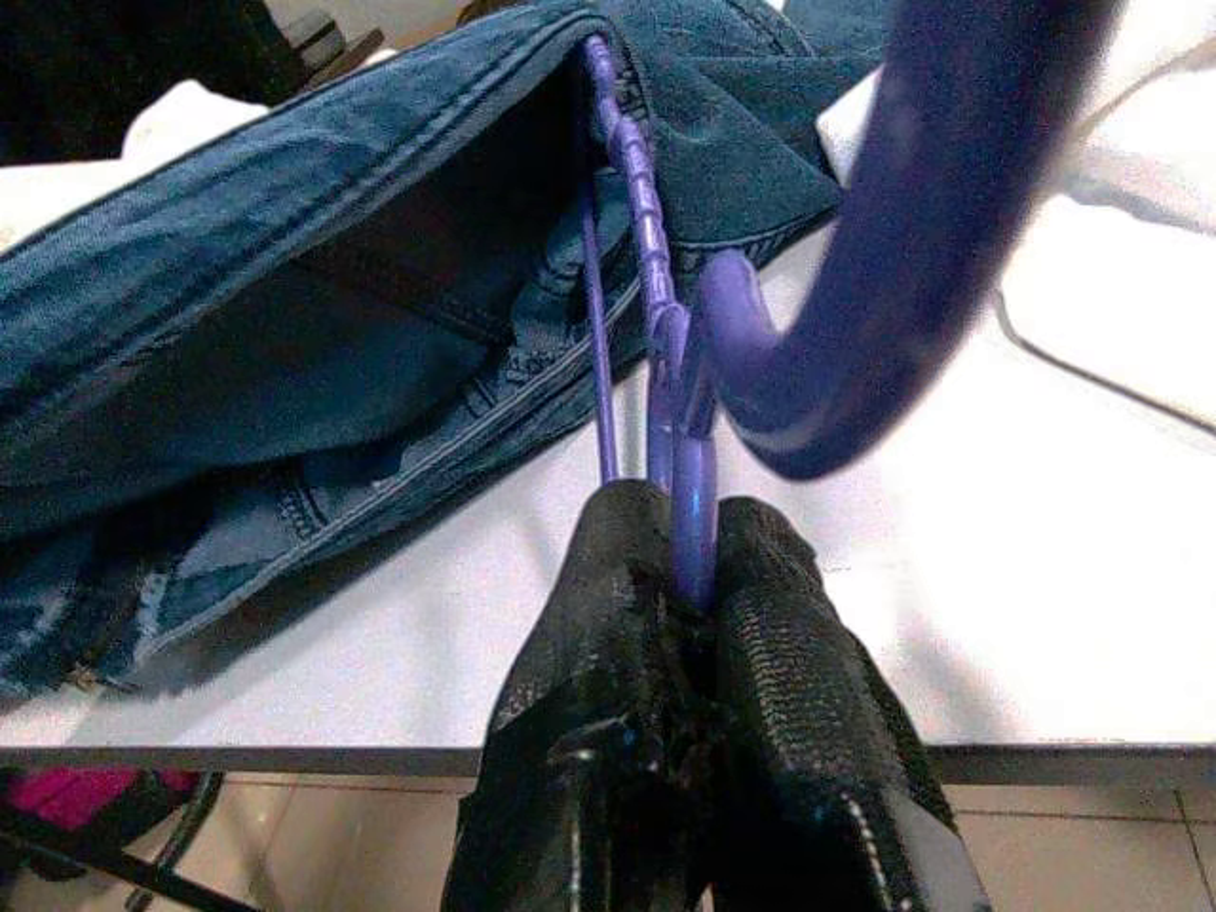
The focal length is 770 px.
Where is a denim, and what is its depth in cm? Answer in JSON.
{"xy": [415, 293], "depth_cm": 21.5}
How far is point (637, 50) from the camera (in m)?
0.20
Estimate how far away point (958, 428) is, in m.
0.19
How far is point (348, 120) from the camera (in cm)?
17.1
